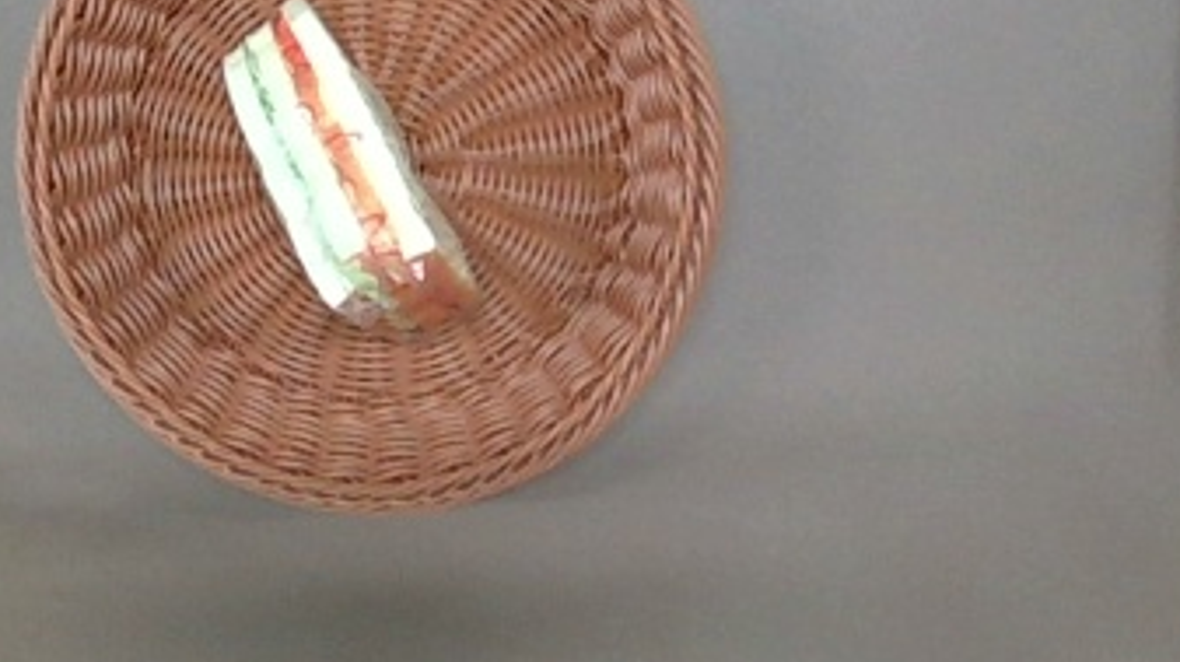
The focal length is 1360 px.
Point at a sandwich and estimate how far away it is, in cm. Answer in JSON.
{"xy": [344, 162], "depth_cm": 51.7}
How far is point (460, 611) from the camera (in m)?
0.65
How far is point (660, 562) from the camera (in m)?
0.65
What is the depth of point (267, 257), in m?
0.61
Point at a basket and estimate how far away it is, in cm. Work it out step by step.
Location: (590, 320)
Opposite edges: (19, 155), (723, 155)
Apparent span = 723 - 19 = 704 px
Physical span ~ 29.1 cm
Depth = focal length * physical span / apparent span = 1360 * 29.1 / 704 = 56.2 cm
